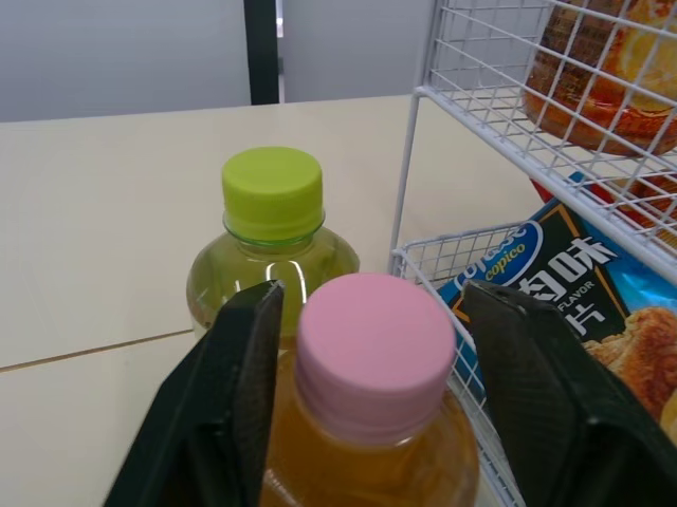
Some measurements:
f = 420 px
What's the range from the camera to the surface at (353, 373)? Roughly is fine. Reply in plain English.

About 7 cm from the camera.

Which is nearer in depth, the surface at (193, 282) or the surface at (408, 331)? Reply in plain English.

The surface at (408, 331).

Work out how far the surface at (244, 298) is from the camera's viewpoint. Roughly is fine. Reply in plain English.

The surface at (244, 298) sits about 9 cm away.

The surface at (250, 301) or the surface at (324, 82): which one is farther away from the camera? Reply in plain English.

The surface at (324, 82) is deeper.

What's the straight distance from the surface at (193, 282) over to the surface at (295, 62)? Roughly is fine. Reply in plain English.

Somewhere around 69 cm.

How far does the surface at (295, 62) lie from the point of view of this shot? Roughly is fine. Reply in plain English.

The camera is 73 cm from the surface at (295, 62).

